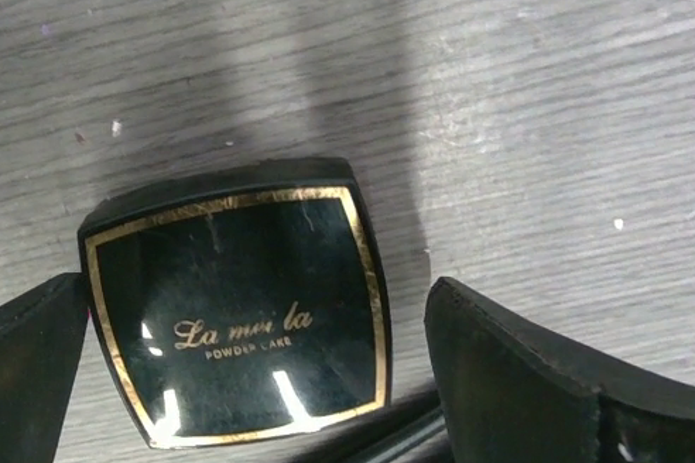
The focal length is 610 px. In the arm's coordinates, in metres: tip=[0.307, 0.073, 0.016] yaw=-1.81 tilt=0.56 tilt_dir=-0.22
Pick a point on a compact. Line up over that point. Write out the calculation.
Compact: pixel (232, 256)
Spot straight below the gripper: (251, 289)
Gap right in the picture ~ -0.004 m
Gap up in the picture ~ 0.015 m
Picture right, in the arm's axes = (cos(yaw), sin(yaw)) = (cos(-1.81), sin(-1.81)) = (-0.237, -0.972)
Picture up, in the arm's axes = (-sin(yaw), cos(yaw)) = (0.972, -0.237)
Move = gap right * picture right + gap up * picture up = -0.004 * (-0.237, -0.972) + 0.015 * (0.972, -0.237) = (0.016, 0.000) m
Target = tip + move = (0.307, 0.073) + (0.016, 0.000) = (0.323, 0.073) m
Length of the move = sqrt(0.016**2 + 0.000**2) = 0.016 m
Lined up before moving (within 0.02 m)? 0.016 < 0.02, so yes
